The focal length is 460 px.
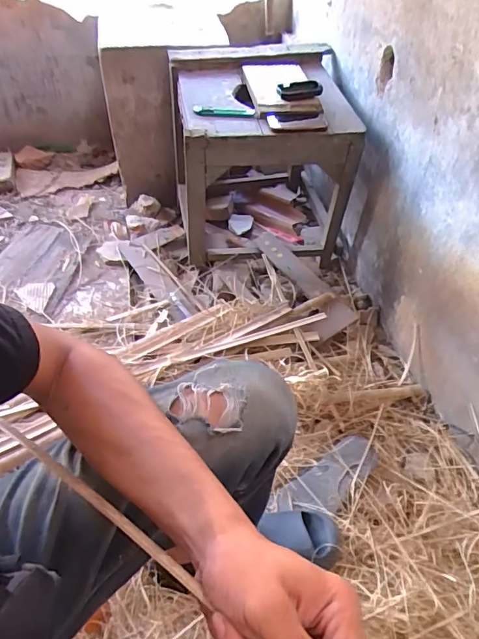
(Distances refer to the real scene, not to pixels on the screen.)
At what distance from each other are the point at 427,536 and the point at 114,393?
68.0 cm

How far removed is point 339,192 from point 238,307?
0.416m

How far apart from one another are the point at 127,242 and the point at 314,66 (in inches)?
30.13

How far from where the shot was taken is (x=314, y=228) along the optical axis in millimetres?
1502

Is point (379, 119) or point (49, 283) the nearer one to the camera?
point (379, 119)

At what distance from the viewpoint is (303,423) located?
3.214ft

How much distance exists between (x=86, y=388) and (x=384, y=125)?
962 millimetres

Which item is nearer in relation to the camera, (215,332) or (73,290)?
(215,332)

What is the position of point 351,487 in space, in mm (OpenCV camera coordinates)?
(210, 315, 852)

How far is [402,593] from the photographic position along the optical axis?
68.7 cm

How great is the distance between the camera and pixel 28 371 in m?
0.372

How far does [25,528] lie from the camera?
441 millimetres

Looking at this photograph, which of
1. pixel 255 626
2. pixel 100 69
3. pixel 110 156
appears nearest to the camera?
pixel 255 626

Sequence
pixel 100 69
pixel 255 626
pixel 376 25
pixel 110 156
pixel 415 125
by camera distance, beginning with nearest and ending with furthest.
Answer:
1. pixel 255 626
2. pixel 415 125
3. pixel 376 25
4. pixel 100 69
5. pixel 110 156

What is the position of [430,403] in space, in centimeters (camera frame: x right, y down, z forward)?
(43.9, 19.2, 104.6)

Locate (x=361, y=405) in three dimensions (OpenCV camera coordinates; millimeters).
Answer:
(274, 194, 1023)

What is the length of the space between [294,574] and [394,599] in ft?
1.742

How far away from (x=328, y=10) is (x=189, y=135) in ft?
2.365

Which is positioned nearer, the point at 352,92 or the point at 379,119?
the point at 379,119

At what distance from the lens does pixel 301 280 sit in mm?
1282

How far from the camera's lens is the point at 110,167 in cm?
162.8

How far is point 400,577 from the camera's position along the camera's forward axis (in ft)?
2.350

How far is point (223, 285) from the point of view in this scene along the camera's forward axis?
4.223 ft
